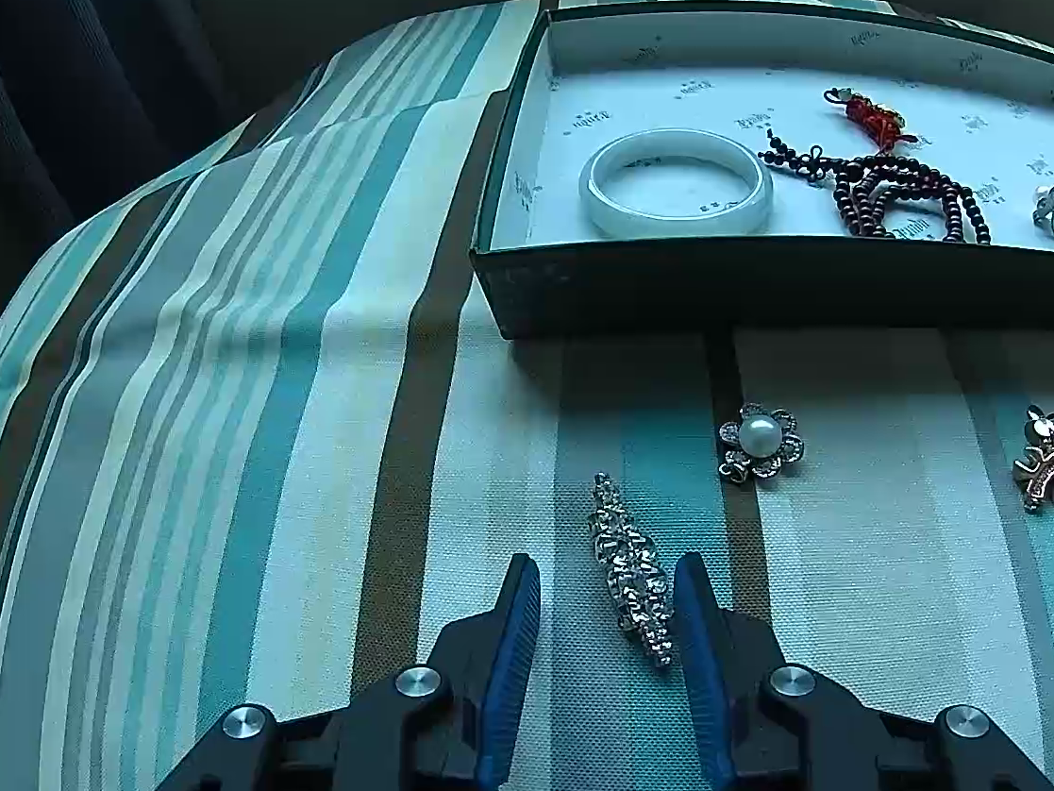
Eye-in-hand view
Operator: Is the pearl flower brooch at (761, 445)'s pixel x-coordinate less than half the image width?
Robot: no
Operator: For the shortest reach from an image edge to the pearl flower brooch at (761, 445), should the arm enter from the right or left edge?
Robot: right
